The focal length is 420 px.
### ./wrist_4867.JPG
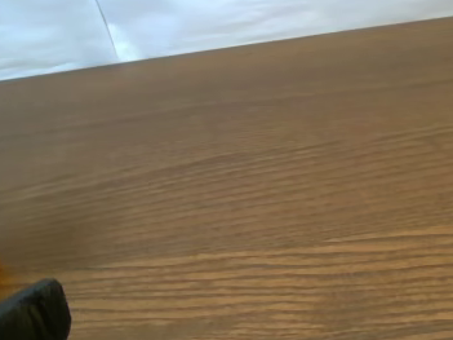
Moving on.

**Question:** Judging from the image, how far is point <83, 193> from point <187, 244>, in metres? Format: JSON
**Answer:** {"result_m": 0.138}

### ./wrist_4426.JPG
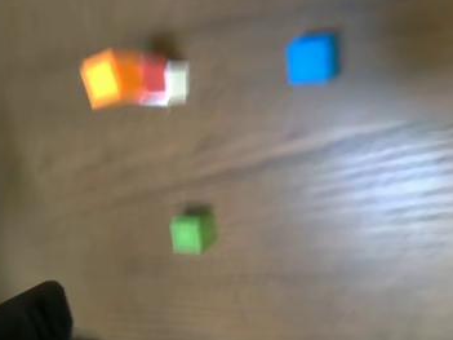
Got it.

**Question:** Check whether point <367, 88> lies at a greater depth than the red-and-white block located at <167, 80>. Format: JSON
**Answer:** {"result": false}

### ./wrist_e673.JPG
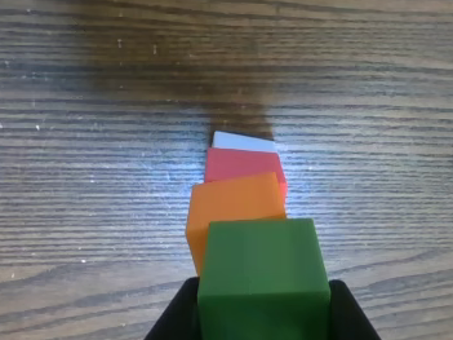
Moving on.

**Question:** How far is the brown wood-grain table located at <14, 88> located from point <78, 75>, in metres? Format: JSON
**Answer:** {"result_m": 0.025}

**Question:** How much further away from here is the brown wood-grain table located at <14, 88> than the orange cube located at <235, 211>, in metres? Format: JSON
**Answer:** {"result_m": 0.053}

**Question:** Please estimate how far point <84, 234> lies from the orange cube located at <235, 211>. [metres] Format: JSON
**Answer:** {"result_m": 0.104}

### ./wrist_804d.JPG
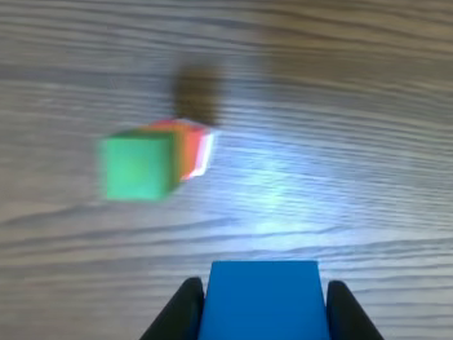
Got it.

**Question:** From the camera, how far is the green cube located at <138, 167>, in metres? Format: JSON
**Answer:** {"result_m": 0.179}

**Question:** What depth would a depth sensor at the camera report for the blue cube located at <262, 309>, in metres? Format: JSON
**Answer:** {"result_m": 0.083}

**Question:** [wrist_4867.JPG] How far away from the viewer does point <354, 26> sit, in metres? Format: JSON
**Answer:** {"result_m": 0.593}

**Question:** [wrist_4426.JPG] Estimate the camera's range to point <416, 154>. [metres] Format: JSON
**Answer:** {"result_m": 0.268}

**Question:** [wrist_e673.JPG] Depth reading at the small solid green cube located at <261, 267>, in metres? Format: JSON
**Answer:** {"result_m": 0.091}

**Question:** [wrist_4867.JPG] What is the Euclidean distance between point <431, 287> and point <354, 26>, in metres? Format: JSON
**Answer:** {"result_m": 0.438}

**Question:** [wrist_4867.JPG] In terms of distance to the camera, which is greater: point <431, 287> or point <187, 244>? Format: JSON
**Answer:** {"result": "point <187, 244>"}

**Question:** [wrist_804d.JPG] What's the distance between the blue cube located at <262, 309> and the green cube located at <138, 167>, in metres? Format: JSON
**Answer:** {"result_m": 0.109}

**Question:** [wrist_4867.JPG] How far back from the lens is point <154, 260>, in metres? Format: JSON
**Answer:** {"result_m": 0.334}

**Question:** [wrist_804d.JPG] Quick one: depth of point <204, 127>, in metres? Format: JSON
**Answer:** {"result_m": 0.267}

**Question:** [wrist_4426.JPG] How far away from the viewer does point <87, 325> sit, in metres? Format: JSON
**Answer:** {"result_m": 0.462}

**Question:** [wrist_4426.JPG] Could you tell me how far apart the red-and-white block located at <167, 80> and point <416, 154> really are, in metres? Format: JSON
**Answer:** {"result_m": 0.186}

